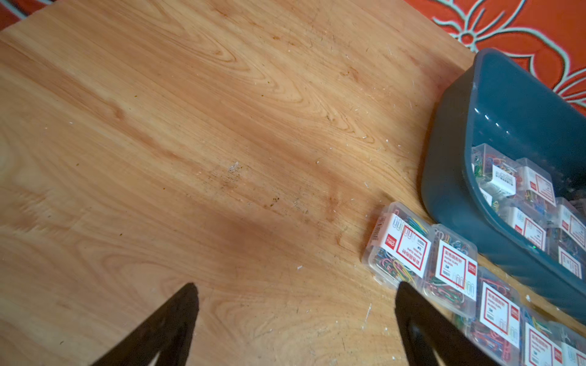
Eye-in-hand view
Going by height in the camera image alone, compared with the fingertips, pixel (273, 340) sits lower.
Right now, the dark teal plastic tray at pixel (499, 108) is 40.7 cm from the gripper tips.
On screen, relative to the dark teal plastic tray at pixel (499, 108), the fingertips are lower.
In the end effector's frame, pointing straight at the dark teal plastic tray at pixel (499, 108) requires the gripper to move up.
